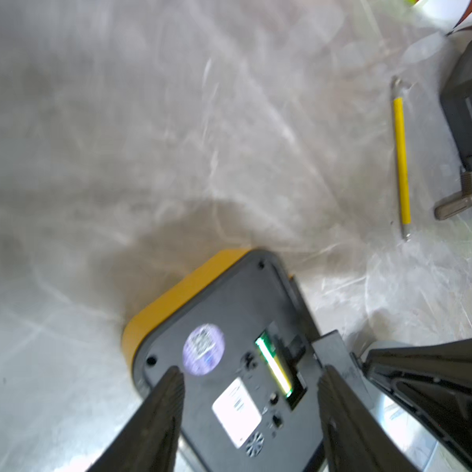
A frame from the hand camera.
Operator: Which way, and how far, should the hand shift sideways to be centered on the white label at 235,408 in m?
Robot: Left: 0.009 meters
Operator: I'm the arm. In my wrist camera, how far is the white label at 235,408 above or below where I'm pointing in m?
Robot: Down: 0.061 meters
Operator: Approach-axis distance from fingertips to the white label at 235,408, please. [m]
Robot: 0.029 meters
